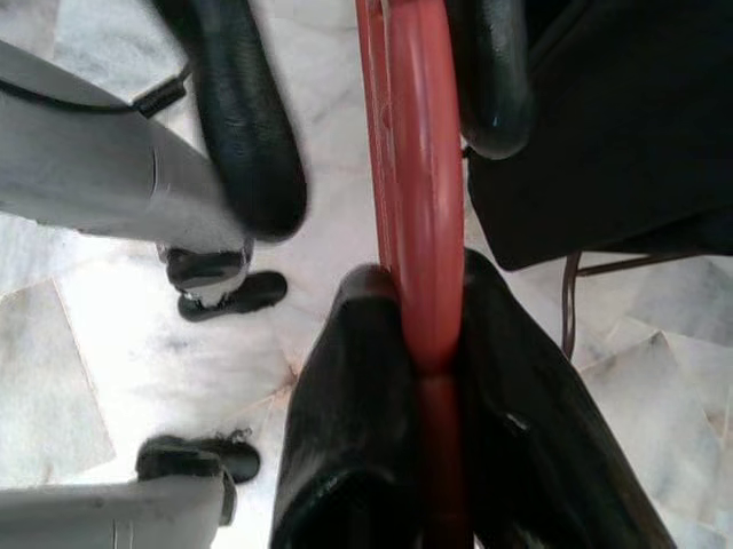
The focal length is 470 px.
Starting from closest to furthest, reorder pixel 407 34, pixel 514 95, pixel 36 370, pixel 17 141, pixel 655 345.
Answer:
pixel 407 34 < pixel 514 95 < pixel 17 141 < pixel 36 370 < pixel 655 345

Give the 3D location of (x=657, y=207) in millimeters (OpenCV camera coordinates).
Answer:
(168, -35, 263)

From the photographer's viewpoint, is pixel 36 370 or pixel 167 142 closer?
pixel 167 142

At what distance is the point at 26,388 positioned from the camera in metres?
0.718

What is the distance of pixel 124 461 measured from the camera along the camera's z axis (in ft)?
2.300

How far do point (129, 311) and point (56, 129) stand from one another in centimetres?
57.9

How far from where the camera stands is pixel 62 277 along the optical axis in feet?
2.511

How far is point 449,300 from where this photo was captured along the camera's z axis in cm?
6.4

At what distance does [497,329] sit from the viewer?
2.55 inches

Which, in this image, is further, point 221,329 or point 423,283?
point 221,329

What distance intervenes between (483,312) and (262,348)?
73.0cm

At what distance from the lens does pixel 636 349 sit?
2.845 feet

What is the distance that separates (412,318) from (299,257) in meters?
0.758

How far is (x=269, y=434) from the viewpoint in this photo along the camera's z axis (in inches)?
28.68

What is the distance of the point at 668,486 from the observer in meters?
0.829

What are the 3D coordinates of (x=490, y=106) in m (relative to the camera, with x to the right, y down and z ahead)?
(0.022, -0.028, 0.080)

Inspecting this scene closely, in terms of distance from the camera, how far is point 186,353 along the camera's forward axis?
74.8cm

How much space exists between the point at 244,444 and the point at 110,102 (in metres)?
0.572

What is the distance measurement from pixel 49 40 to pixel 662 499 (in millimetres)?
1388

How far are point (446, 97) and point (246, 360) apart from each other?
2.437 ft

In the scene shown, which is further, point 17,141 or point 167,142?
point 167,142

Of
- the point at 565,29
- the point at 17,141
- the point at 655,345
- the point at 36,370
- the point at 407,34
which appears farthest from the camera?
the point at 655,345

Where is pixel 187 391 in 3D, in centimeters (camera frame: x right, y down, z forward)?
(-28.1, 19.5, 73.4)
